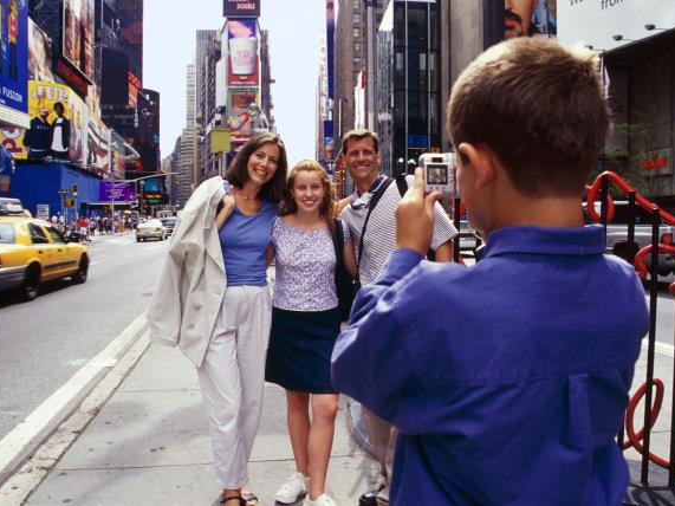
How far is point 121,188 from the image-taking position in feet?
257

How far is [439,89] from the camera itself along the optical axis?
59.6 m

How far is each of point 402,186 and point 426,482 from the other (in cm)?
214

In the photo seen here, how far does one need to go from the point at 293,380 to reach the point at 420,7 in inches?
2415

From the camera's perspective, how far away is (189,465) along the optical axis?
3.83 m

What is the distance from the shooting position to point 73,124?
63.3m

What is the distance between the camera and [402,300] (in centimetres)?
106

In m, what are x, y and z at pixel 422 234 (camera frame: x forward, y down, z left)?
(1.24, -0.04, -0.17)

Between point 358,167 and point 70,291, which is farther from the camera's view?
point 70,291

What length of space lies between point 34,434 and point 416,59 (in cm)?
5880

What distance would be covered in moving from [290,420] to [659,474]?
6.51 ft

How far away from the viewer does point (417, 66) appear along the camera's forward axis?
58913mm

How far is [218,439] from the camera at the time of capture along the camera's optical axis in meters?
3.17

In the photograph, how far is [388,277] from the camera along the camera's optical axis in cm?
117

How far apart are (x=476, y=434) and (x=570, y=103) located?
583 mm

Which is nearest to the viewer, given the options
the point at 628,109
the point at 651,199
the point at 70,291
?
the point at 70,291

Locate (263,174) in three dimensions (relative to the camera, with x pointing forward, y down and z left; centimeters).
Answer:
(342, -44, 41)

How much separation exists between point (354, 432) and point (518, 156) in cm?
361

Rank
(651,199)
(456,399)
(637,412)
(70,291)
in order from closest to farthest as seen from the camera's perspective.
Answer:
(456,399), (637,412), (70,291), (651,199)

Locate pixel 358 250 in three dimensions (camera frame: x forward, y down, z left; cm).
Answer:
(346, -2, -12)

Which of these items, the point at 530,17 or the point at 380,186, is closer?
the point at 380,186

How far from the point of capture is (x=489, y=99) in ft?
3.50

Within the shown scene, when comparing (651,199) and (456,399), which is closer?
(456,399)
